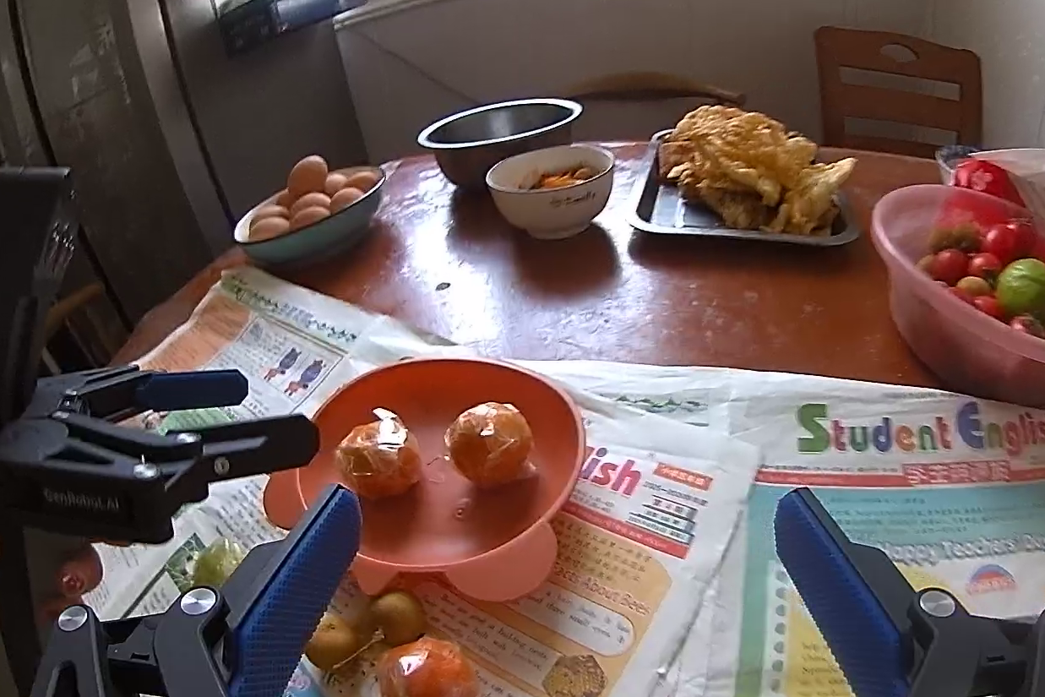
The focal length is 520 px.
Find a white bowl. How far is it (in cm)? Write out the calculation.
Position in the image: (552, 214)
Edge pixels: (496, 204), (612, 181)
Apparent size = sqrt((612 - 496)^2 + (204 - 181)^2) = 118 px
Real size ≈ 10.2 cm
Distance = focal length * real size / apparent size = 520 * 10.2 / 118 = 44.9 cm
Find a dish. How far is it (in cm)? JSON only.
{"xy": [453, 538], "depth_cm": 23.5}
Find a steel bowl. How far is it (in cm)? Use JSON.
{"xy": [471, 130], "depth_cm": 61.6}
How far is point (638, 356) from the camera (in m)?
0.326
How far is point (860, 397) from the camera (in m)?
0.258
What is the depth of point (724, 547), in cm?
21.5
